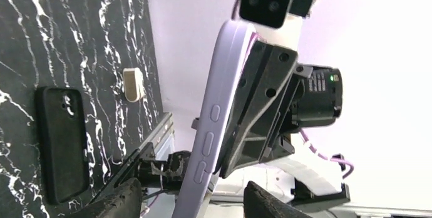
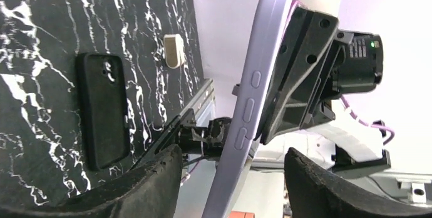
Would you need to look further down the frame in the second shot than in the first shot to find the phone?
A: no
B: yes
A
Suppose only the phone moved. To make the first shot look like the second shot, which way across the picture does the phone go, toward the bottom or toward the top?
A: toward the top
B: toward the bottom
A
